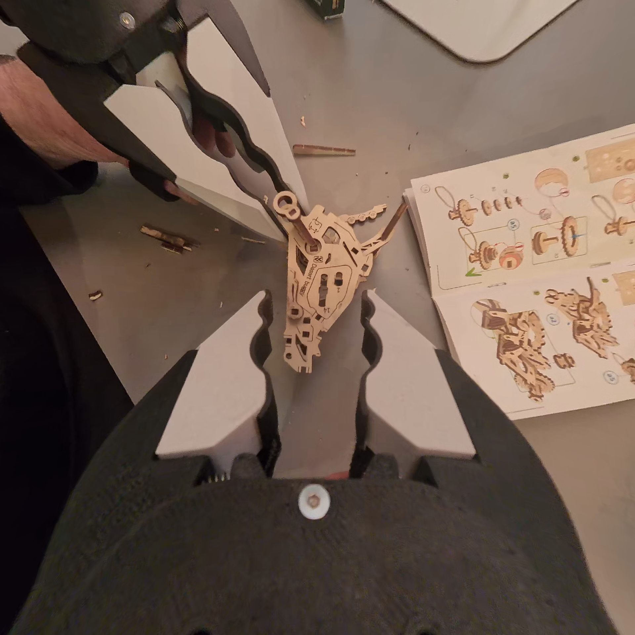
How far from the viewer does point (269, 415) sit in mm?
73

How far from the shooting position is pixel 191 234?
0.732 ft

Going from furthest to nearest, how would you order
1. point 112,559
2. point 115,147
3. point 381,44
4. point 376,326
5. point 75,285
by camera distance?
1. point 381,44
2. point 75,285
3. point 115,147
4. point 376,326
5. point 112,559

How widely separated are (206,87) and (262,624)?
0.188 metres

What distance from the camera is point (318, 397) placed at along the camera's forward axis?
186mm

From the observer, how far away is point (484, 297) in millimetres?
183

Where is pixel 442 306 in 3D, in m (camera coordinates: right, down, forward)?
(0.086, -0.008, 0.184)

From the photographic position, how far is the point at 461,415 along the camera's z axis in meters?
0.070

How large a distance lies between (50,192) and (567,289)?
389mm

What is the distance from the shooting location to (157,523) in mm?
46

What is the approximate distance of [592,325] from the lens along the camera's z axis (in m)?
0.171

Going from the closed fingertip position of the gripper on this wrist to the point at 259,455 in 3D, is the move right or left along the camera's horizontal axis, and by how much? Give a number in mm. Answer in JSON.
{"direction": "left", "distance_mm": 40}

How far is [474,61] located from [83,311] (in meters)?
0.392

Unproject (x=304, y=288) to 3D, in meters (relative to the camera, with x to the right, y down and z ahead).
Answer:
(-0.007, -0.016, 0.151)

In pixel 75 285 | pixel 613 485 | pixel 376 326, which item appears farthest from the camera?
pixel 75 285

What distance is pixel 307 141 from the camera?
232mm

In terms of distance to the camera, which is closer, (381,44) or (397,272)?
(397,272)

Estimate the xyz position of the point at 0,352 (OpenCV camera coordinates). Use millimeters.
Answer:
(-217, 24, 183)

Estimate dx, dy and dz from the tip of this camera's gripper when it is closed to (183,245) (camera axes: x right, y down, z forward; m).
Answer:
(-0.110, -0.043, 0.065)

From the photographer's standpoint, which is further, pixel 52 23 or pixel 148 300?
pixel 148 300

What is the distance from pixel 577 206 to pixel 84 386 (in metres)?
0.376

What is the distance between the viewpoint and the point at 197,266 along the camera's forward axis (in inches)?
8.53

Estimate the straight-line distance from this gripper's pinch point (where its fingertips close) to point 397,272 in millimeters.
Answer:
78

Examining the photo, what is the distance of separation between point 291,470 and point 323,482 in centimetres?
14.4

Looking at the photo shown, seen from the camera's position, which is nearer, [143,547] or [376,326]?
[143,547]

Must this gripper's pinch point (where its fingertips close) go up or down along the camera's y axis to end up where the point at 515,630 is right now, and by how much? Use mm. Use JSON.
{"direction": "down", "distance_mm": 58}

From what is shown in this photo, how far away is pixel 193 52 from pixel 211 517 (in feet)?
0.610
